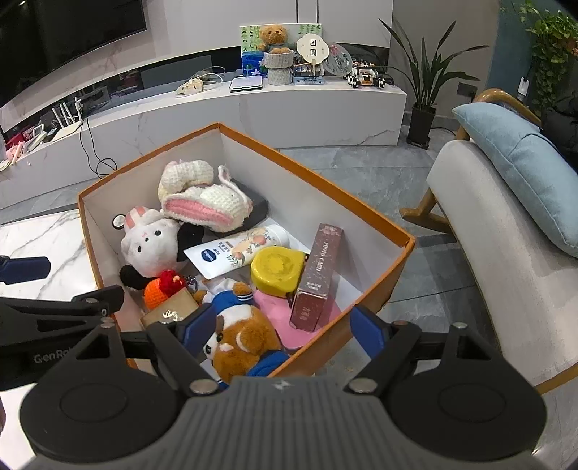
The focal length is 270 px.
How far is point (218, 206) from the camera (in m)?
0.270
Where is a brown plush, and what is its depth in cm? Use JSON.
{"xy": [244, 338], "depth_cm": 18.2}
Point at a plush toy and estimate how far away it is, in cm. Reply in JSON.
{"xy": [274, 35], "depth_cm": 95.0}
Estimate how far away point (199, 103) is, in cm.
104.0
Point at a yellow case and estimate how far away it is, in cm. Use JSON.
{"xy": [277, 266], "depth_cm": 26.6}
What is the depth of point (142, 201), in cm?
32.7
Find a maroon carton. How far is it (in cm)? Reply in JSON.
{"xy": [311, 309], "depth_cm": 21.3}
